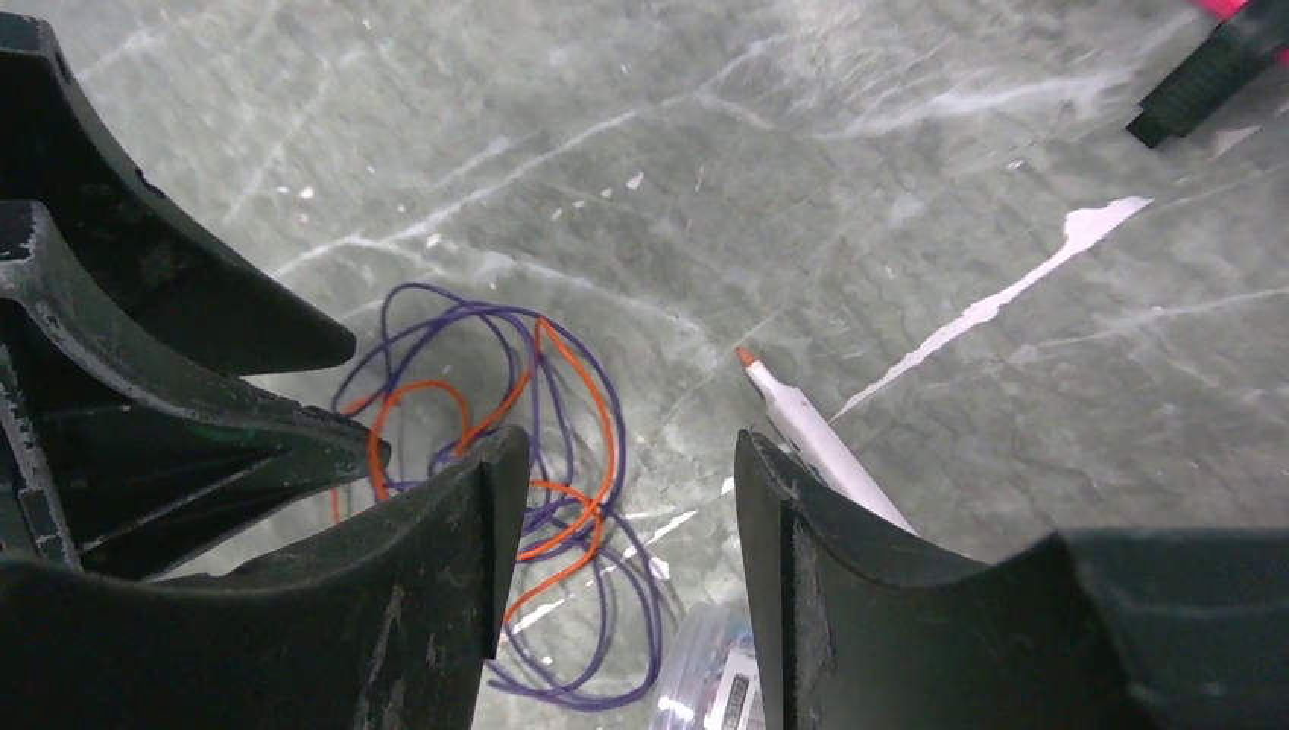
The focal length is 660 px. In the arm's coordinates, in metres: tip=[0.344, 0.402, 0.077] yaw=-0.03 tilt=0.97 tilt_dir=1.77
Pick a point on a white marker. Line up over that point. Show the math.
White marker: at (806, 426)
Where the gripper would land: (706, 432)
Offset right in the image ~ 0.033 m
Offset up in the image ~ 0.002 m
Image right, in the arm's axes = (cos(yaw), sin(yaw)) = (cos(-0.03), sin(-0.03)) = (1.000, -0.030)
Image up, in the arm's axes = (-sin(yaw), cos(yaw)) = (0.030, 1.000)
Move = offset right * image right + offset up * image up = 0.033 * (1.000, -0.030) + 0.002 * (0.030, 1.000) = (0.033, 0.001) m
Target = tip + move = (0.344, 0.402) + (0.033, 0.001) = (0.377, 0.403) m
Length of the move = sqrt(0.033**2 + 0.001**2) = 0.033 m
Already lined up (within 0.02 m)? 0.033 >= 0.02, so no
